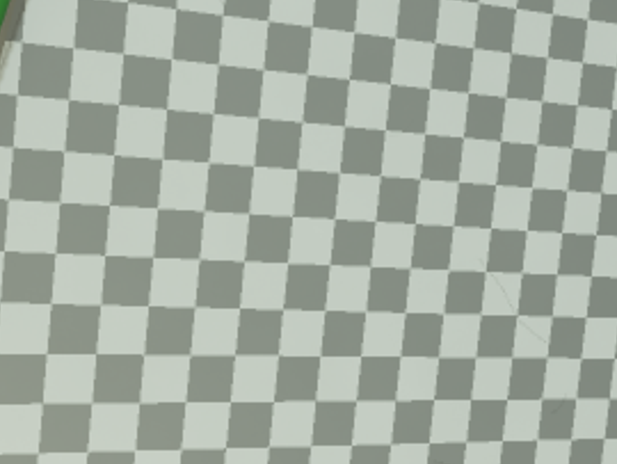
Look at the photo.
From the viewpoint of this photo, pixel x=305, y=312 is 8.8 inches away.
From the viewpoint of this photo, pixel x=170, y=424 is 8.4 inches away.
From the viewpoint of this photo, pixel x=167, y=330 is 8.3 inches away.
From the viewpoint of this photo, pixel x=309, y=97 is 8.5 inches away.
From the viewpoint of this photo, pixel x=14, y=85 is 7.6 inches away.
